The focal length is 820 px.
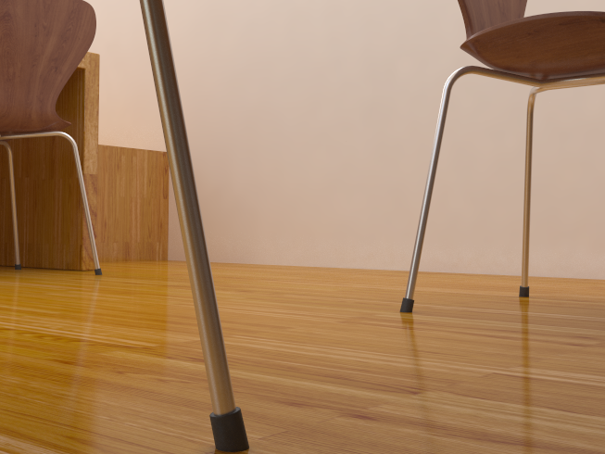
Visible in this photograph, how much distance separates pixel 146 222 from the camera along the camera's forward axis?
305cm

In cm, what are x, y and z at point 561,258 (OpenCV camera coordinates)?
(68, 8, 220)

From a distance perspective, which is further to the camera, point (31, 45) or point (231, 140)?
point (231, 140)

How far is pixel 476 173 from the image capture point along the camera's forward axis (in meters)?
2.35

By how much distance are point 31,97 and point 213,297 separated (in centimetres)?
167

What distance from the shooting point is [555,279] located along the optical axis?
211 centimetres

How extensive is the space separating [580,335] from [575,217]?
131 centimetres

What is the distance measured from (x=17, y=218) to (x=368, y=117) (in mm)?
1117

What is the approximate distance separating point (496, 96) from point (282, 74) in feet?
2.60

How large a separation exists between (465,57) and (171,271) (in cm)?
104

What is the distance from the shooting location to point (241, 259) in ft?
9.52

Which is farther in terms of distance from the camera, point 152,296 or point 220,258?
point 220,258

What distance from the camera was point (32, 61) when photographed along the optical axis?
1919 millimetres

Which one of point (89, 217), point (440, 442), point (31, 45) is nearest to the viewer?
point (440, 442)

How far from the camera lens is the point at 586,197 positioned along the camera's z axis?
216cm

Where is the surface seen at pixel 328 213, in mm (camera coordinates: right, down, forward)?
(84, -44, 2668)

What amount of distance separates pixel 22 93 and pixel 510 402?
5.36ft

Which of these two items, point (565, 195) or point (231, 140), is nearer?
point (565, 195)

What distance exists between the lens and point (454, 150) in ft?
7.84

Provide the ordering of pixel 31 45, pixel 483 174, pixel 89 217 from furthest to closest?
pixel 483 174 > pixel 89 217 > pixel 31 45

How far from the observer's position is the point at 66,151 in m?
2.28

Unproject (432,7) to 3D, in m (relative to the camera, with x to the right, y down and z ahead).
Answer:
(0.38, -0.65, 2.44)

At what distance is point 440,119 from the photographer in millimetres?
1203
